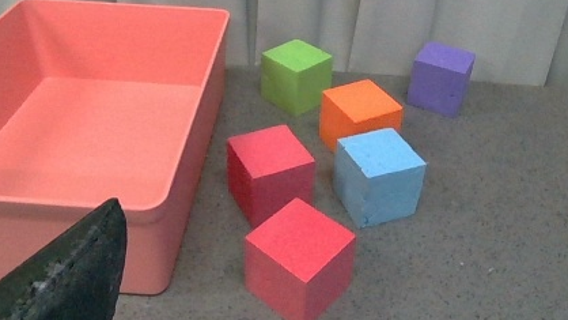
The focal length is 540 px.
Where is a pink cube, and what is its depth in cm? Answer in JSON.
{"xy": [300, 252], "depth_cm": 38.5}
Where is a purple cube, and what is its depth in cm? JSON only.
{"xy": [442, 68], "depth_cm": 63.0}
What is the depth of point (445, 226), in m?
0.498
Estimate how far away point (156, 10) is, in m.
0.625
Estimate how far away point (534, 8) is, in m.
0.671
